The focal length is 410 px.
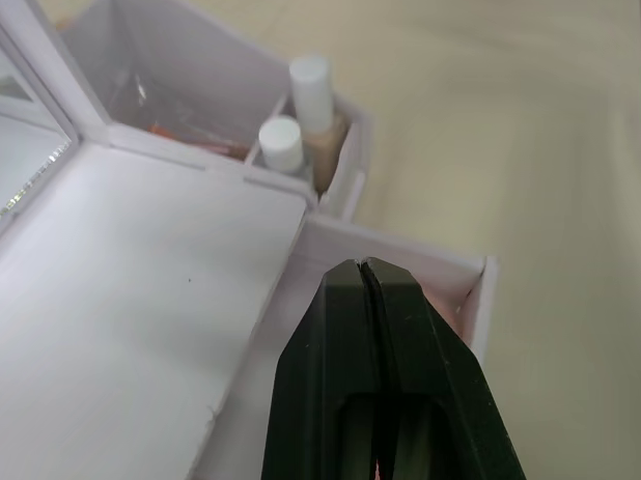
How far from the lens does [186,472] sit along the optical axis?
136 millimetres

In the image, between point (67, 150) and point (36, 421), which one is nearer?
point (36, 421)

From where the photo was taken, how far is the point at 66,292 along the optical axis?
0.176 metres

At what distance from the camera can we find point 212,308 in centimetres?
16.6

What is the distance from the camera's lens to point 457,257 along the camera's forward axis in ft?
0.601

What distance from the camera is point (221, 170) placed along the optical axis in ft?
0.650

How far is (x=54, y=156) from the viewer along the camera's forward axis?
0.658 feet

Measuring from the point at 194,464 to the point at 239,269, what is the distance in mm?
74

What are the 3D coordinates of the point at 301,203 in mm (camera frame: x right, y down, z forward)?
(-9, -17, 190)

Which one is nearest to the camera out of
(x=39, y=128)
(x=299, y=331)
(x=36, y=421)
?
(x=299, y=331)

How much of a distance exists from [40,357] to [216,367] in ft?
0.240

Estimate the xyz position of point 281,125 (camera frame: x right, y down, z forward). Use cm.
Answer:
(-2.1, -6.2, 22.3)

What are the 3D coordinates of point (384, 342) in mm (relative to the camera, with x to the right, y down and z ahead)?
(10, 16, 65)

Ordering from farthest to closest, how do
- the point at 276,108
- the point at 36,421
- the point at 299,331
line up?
the point at 276,108 > the point at 36,421 > the point at 299,331

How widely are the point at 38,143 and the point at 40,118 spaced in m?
0.014

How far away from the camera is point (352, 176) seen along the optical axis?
297mm

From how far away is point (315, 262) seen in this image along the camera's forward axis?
214mm

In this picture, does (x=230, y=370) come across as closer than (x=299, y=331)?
No

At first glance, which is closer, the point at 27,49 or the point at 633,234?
the point at 27,49

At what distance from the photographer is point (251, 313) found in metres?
0.163

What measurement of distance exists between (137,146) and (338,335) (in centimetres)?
17.9

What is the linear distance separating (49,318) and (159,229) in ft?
0.189

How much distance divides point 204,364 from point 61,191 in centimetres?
12.0
